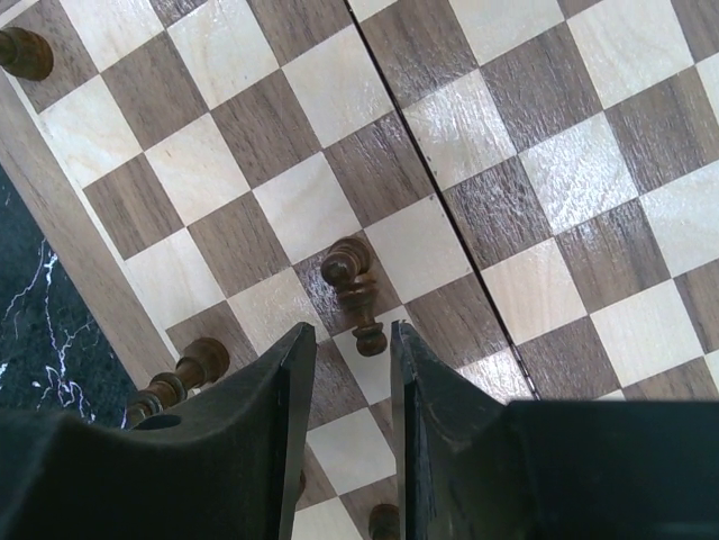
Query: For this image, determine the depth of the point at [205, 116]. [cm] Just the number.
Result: 17.3
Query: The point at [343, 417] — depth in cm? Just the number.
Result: 18.9
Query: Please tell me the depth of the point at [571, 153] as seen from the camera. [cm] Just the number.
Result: 15.8
